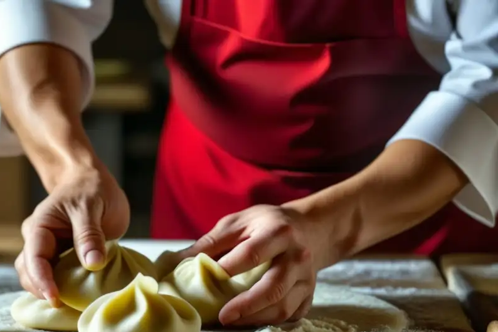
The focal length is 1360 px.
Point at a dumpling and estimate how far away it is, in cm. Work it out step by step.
Location: (139, 319)
Endpoints: (78, 321), (201, 319)
Apparent span = √((201 − 78)² + (321 − 319)²) = 123 px
Real span ≈ 9.0 cm
Distance = focal length × real span ÷ apparent span = 1360 × 9.0 ÷ 123 = 99.5 cm
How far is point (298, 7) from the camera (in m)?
1.305
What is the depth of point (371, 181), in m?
1.172
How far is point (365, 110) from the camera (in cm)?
134.6
